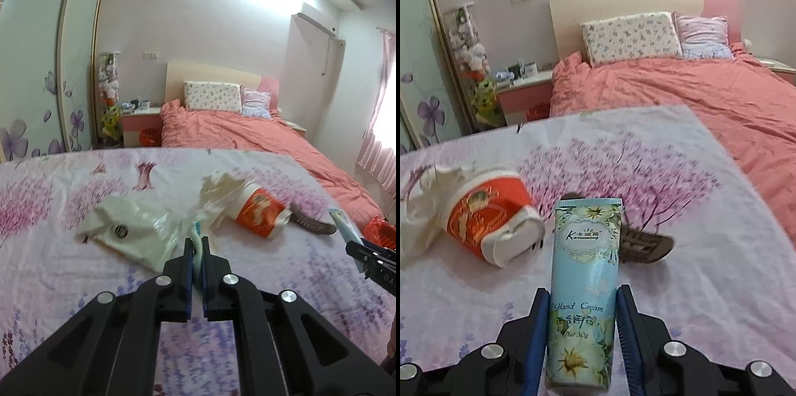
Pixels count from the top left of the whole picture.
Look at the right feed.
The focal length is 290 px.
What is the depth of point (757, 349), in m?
0.14
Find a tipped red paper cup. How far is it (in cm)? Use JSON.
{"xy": [491, 218], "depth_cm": 21.9}
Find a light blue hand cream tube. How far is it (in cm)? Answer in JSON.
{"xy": [585, 285], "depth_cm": 11.5}
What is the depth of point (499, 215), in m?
0.22
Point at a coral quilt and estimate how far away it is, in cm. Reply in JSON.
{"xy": [772, 125], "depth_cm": 89.4}
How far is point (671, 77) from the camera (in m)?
1.41
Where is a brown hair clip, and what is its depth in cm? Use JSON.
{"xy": [645, 244], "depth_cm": 20.9}
